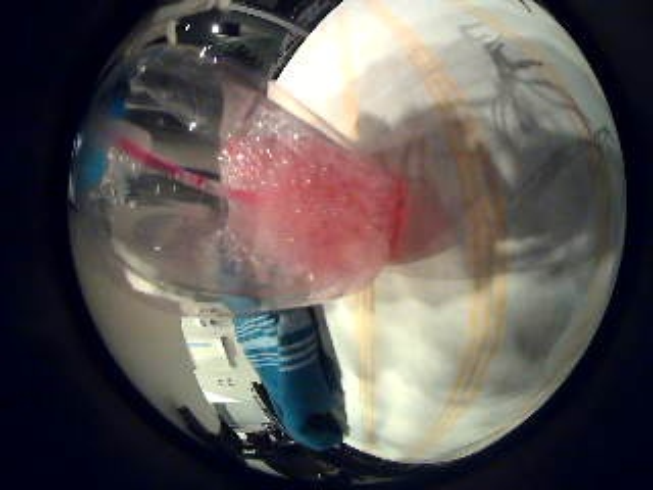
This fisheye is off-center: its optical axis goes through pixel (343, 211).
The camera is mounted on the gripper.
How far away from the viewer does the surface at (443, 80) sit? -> Maybe 6.2 centimetres.
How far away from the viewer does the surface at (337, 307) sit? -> Maybe 9.6 centimetres.
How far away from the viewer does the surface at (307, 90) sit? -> Maybe 19.2 centimetres.
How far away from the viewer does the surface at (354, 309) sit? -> Maybe 8.6 centimetres.
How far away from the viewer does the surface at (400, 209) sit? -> Maybe 7.3 centimetres.
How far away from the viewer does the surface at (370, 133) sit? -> Maybe 9.6 centimetres.
